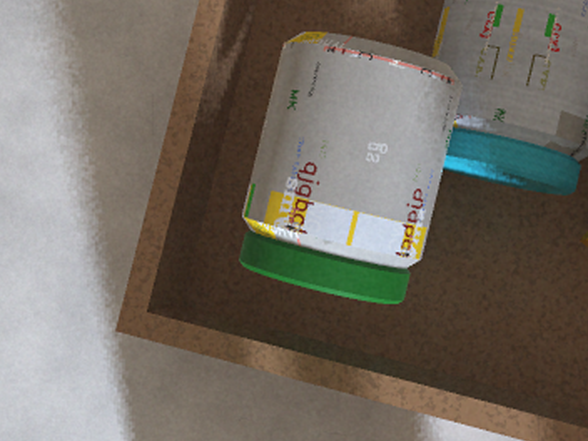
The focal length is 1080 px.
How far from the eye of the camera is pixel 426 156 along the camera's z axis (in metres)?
0.427

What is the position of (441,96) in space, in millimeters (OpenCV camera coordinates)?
(58, -49, 427)

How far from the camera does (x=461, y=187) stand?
1.753 feet

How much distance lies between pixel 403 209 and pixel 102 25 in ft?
0.724

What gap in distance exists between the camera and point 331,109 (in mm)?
417

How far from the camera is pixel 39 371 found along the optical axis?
0.559 meters

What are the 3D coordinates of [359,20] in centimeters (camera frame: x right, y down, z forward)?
(3.3, -10.1, 54.3)

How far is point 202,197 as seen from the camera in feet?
1.753

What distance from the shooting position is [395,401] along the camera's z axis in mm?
464

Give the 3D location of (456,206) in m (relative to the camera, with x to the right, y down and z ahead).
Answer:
(0.080, -0.007, 0.534)

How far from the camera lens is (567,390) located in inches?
20.70

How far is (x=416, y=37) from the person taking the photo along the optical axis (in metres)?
0.539

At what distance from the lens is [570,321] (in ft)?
1.728
